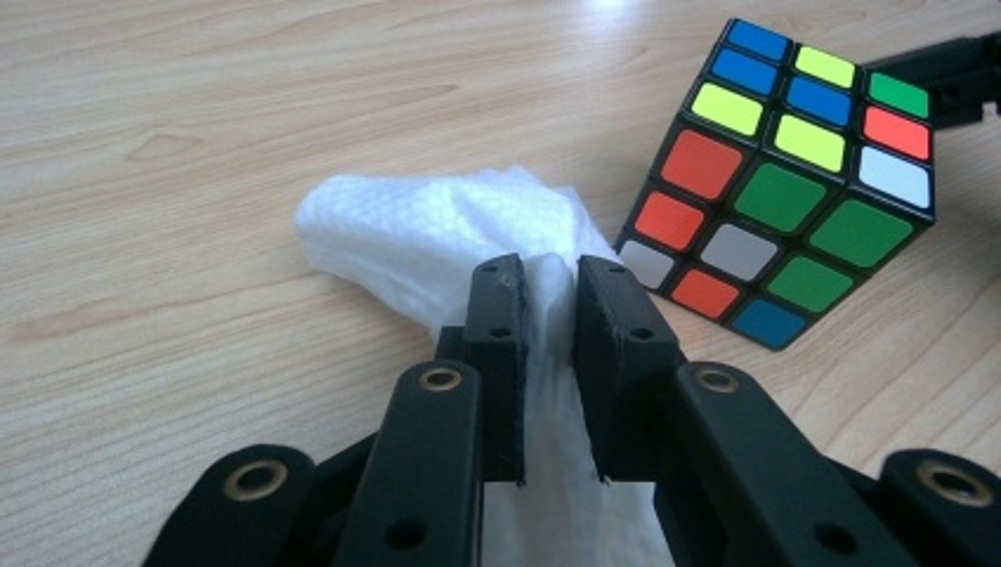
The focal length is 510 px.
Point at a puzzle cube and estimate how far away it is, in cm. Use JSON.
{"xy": [787, 199], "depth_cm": 11.2}
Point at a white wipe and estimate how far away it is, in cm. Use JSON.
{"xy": [397, 232], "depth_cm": 9.9}
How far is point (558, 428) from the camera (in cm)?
9.2
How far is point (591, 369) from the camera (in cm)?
8.7
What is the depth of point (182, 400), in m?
0.117
